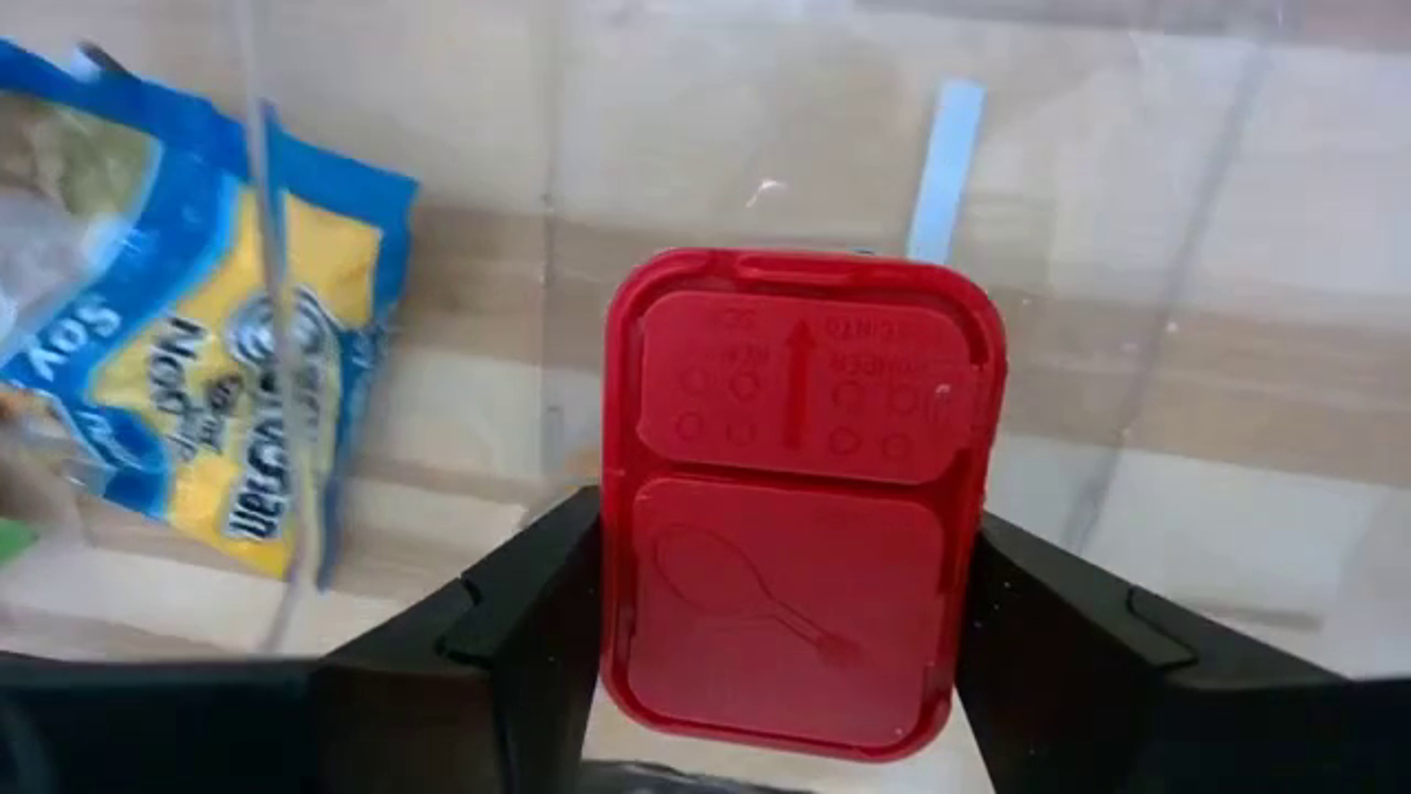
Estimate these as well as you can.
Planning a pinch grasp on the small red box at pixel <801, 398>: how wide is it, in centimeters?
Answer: The small red box at pixel <801, 398>: about 4.6 cm.
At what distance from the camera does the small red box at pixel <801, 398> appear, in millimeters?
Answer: The camera is 85 mm from the small red box at pixel <801, 398>.
